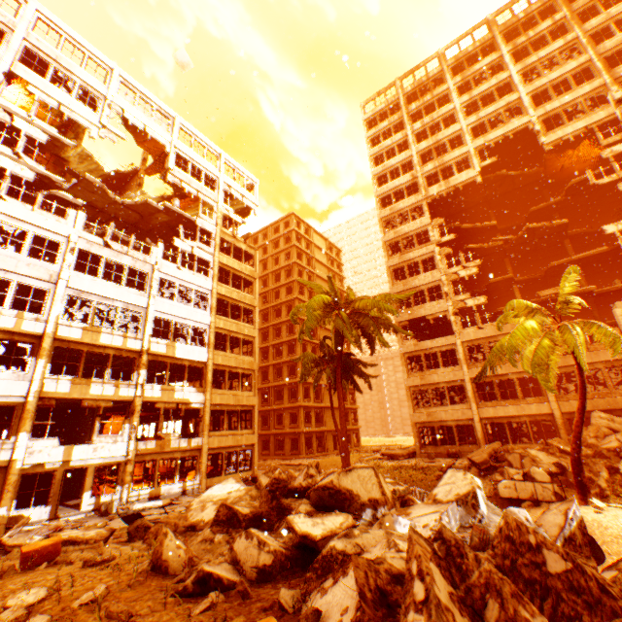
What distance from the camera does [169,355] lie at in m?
21.3

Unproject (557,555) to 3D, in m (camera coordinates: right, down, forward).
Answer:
(2.47, 2.45, 3.12)

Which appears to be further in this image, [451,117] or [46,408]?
[451,117]

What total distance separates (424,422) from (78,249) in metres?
27.8

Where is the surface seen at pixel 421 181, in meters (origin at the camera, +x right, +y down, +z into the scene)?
(11.37, -13.38, 32.06)

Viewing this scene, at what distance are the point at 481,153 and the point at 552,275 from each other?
13.7 m

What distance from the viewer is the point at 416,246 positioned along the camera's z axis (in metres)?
30.7

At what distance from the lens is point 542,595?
3168mm

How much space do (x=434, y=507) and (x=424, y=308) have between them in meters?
23.9

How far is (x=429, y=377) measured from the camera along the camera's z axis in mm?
26672

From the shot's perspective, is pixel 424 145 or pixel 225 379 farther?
pixel 424 145

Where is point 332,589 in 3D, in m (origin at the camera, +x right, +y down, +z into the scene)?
(0.25, 3.21, 3.59)

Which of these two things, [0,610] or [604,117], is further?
[604,117]

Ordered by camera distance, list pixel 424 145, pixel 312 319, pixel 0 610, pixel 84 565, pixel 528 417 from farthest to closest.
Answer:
pixel 424 145 → pixel 528 417 → pixel 312 319 → pixel 84 565 → pixel 0 610

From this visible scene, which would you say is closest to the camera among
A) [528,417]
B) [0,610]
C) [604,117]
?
[0,610]

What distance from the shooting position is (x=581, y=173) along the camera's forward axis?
29.8 m

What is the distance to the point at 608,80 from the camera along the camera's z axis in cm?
2441

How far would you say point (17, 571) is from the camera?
261 inches

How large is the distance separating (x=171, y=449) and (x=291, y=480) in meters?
12.7

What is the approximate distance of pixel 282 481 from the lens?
24.9 feet

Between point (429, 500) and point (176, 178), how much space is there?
28049 millimetres

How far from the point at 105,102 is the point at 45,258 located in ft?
39.3

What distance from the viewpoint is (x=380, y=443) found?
5572 centimetres
